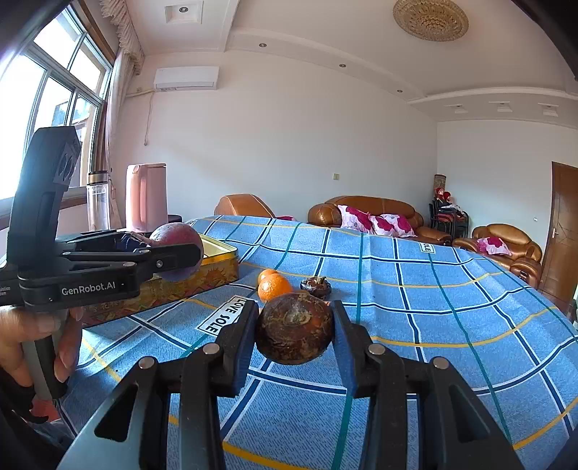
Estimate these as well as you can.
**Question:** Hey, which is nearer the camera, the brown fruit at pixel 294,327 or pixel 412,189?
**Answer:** brown fruit at pixel 294,327

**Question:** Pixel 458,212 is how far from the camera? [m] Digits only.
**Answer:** 3.03

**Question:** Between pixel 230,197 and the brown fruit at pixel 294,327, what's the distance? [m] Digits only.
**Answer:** 1.63

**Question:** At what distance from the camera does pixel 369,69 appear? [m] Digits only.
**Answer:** 2.30

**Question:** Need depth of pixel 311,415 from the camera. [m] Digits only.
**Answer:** 0.13

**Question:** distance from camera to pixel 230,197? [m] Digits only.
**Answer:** 1.60

